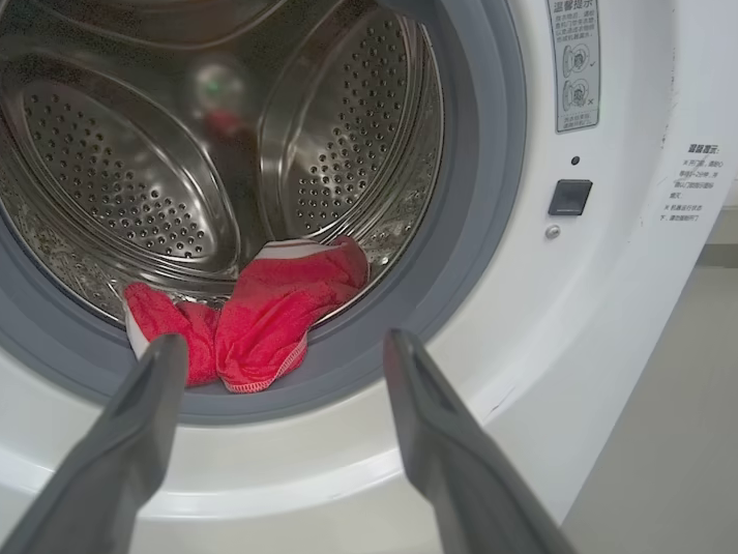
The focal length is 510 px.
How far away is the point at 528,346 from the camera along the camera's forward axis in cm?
37.6

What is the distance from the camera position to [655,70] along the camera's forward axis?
0.972ft

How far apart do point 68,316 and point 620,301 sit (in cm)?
37.5

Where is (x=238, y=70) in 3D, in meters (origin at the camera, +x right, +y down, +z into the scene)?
(-0.149, -0.237, 0.575)

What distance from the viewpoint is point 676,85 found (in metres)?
0.296

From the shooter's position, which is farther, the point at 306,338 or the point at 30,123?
the point at 30,123

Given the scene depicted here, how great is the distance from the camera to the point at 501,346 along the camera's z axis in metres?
0.377

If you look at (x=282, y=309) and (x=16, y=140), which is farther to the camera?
(x=16, y=140)

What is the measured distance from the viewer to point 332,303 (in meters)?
0.419

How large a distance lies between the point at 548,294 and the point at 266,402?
206 millimetres

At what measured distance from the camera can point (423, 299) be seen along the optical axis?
13.49 inches

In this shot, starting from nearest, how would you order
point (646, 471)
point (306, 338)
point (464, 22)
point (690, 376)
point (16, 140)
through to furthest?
point (464, 22)
point (306, 338)
point (16, 140)
point (646, 471)
point (690, 376)

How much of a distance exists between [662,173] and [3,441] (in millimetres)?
448

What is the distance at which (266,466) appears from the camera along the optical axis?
14.80 inches

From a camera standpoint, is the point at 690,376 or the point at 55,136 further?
the point at 690,376

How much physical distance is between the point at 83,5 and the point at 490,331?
526mm

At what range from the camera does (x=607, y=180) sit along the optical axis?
0.334 meters

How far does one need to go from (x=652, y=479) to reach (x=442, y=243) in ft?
2.196

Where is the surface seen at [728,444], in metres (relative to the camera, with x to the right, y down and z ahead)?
(0.580, 0.275, 0.894)

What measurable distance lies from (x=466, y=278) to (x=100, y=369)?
24.5 cm

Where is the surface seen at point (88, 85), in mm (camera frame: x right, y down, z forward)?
(-320, -222, 544)

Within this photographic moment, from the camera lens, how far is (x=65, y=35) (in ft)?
1.680

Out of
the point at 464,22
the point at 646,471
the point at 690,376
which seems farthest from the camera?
the point at 690,376
